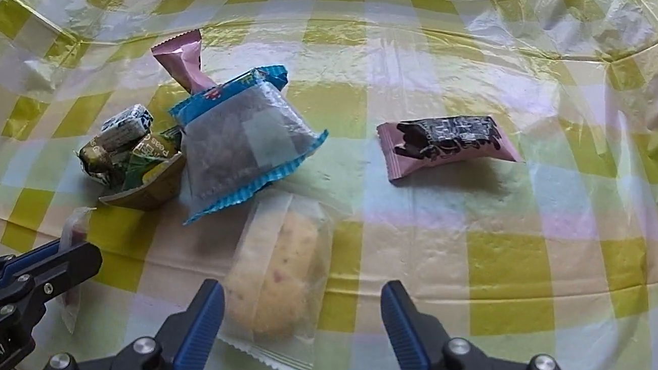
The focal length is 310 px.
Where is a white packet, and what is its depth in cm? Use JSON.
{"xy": [274, 284], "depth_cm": 12.3}
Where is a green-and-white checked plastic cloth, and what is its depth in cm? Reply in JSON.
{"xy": [395, 5], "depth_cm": 28.3}
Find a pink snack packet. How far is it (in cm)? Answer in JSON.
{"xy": [415, 145], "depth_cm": 16.1}
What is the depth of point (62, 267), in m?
0.11
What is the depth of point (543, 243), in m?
0.14
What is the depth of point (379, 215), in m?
0.16
